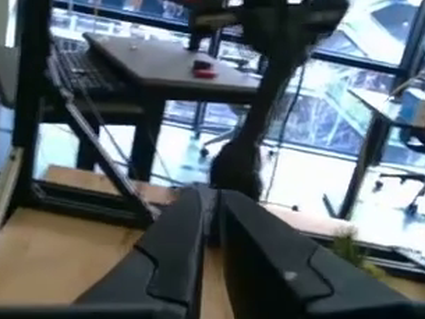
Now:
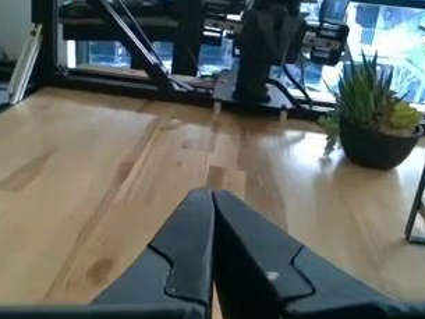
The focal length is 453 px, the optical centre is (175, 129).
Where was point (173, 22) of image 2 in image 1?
[138, 109]
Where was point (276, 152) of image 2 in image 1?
hidden
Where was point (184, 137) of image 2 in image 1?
hidden
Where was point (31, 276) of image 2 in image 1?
out of view
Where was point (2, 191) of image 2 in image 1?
out of view
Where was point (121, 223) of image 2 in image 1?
out of view
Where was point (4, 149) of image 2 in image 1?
out of view
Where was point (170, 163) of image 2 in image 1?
out of view
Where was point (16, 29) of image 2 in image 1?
out of view
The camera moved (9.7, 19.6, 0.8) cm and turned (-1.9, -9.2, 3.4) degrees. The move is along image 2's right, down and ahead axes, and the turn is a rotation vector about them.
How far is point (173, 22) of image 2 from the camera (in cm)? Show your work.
Match in image 1: (138, 109)
Lens distortion: small
Corrected for the turn = (138, 109) rotated by (1.9, 9.2, -3.4) degrees = (209, 94)
Disparity in y = 94 - 22 = 72 px
Pixels from centre = 94 - 129 = -35 px
Depth = (focal length × move down - pixels from centre × move ahead) / disparity = (453 × 19.6 - (-35) × 0.8) / 72 = (8878.8 - (-28)) / 72 = 8906.8 / 72 = 123.7 cm
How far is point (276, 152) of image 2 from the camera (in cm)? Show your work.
Match in image 1: hidden, so can't triangulate
Depth by eye ≈ 60.9 cm
